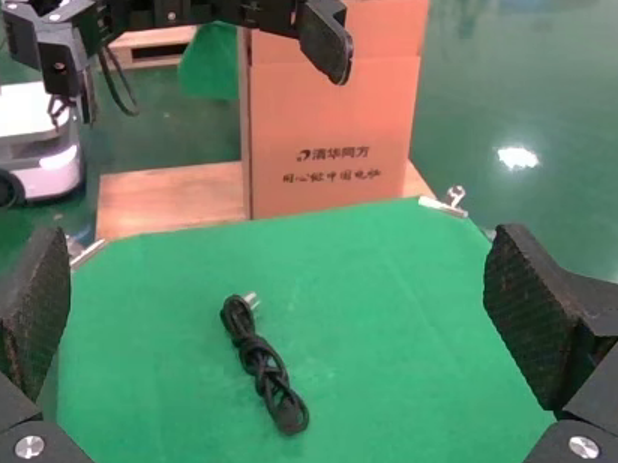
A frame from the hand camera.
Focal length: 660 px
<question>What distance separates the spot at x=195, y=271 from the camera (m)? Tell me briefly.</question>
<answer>Its depth is about 0.865 m.</answer>
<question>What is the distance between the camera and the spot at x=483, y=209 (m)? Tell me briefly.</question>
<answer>It's about 1.971 m away.</answer>
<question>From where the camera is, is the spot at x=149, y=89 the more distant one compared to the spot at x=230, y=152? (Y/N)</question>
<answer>Y</answer>
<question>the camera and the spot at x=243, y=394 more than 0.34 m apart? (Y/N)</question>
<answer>Y</answer>
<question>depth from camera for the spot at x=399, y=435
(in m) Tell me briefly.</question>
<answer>About 0.670 m.</answer>
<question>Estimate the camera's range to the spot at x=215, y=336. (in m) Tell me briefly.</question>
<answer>Depth: 0.770 m.</answer>
